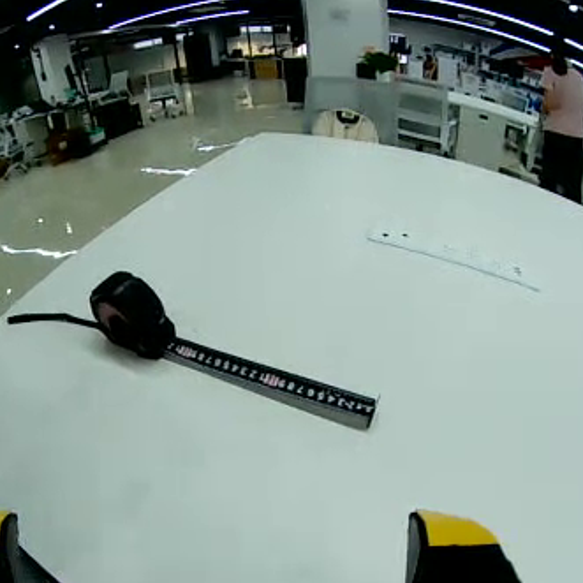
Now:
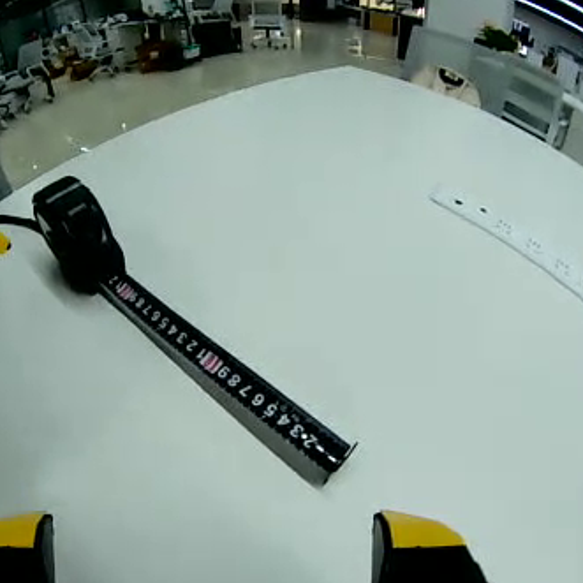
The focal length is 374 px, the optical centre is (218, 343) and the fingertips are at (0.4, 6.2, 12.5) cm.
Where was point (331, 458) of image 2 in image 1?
[367, 409]
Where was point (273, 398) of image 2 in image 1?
[320, 388]
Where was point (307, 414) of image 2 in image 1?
[343, 390]
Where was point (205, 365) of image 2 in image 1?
[268, 383]
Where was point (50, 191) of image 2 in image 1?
[111, 286]
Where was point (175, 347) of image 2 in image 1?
[242, 379]
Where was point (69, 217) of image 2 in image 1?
[127, 304]
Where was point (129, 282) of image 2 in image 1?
[186, 344]
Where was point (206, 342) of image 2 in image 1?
[263, 368]
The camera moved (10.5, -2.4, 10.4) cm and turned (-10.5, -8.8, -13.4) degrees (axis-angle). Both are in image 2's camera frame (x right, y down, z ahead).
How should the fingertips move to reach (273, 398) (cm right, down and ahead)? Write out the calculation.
In image 1: (320, 388)
Lens distortion: small
Corrected for the turn = (320, 388) rotated by (10.5, 8.8, 13.4) degrees = (377, 351)
Shift in x = 377 - 273 = 104 px
Pixels from centre = 377 - 218 = 159 px
Depth = (focal length × move right - pixels from centre × move ahead) / shift = (374 × 10.5 - 159 × 10.4) / 104 = (3927 - 1653.6) / 104 = 2273.4 / 104 = 21.9 cm
Right of the camera = (x - centre x) × depth / focal length = (273 - 218) × 21.9 / 374 = 3.2 cm
Down from the camera = (y - centre y) × depth / focal length = (398 - 343) × 21.9 / 374 = 3.2 cm
Offset = (right, down, depth) - fingertips = (3.2, 3.2, 21.9) - (0.4, 6.2, 12.5) = (2.8, -3.0, 9.4) cm
Would the fingertips close on that exact spot? no
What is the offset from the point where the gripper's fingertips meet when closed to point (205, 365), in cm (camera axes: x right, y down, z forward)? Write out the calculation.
In image 1: (268, 383)
Lens distortion: small
Corrected for the turn = (268, 383) rotated by (10.5, 8.8, 13.4) degrees = (324, 333)
Shift in x = 324 - 205 = 119 px
Pixels from centre = 324 - 218 = 106 px
Depth = (focal length × move right - pixels from centre × move ahead) / shift = (374 × 10.5 - 106 × 10.4) / 119 = (3927 - 1102.4) / 119 = 2824.6 / 119 = 23.7 cm
Right of the camera = (x - centre x) × depth / focal length = (205 - 218) × 23.7 / 374 = -0.8 cm
Down from the camera = (y - centre y) × depth / focal length = (365 - 343) × 23.7 / 374 = 1.4 cm
Offset = (right, down, depth) - fingertips = (-0.8, 1.4, 23.7) - (0.4, 6.2, 12.5) = (-1.2, -4.8, 11.2) cm
Would the fingertips close on that exact spot? no
